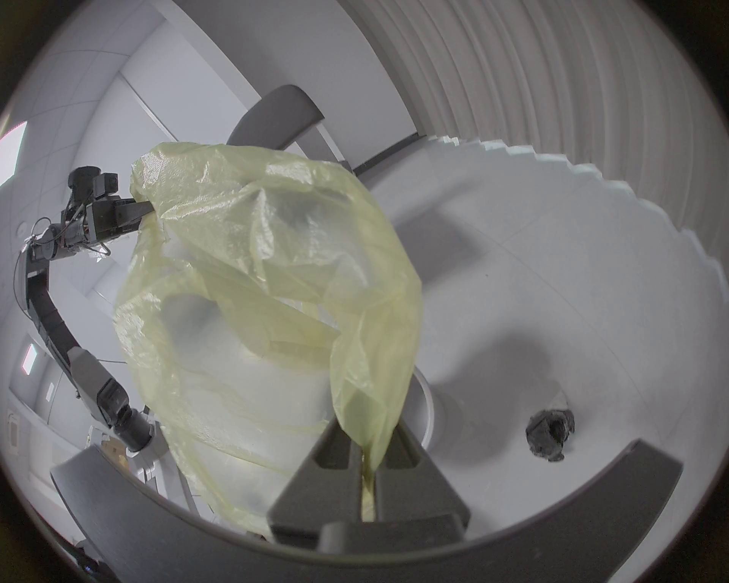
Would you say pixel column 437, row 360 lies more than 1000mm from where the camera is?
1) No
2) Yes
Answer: 1
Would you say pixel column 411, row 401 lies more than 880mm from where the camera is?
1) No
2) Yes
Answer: 1
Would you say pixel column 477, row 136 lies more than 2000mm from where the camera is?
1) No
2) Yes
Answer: 1
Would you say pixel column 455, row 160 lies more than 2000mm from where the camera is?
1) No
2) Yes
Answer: 1
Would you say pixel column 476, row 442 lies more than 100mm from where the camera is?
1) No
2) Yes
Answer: 2
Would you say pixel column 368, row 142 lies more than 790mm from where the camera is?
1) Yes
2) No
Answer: 1
